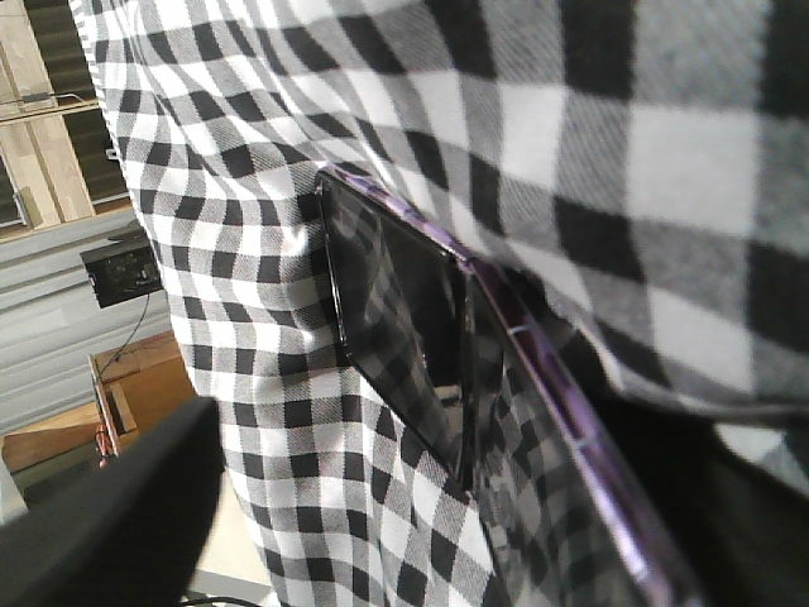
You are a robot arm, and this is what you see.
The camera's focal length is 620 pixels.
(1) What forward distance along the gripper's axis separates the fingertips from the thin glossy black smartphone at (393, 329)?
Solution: 5.4cm
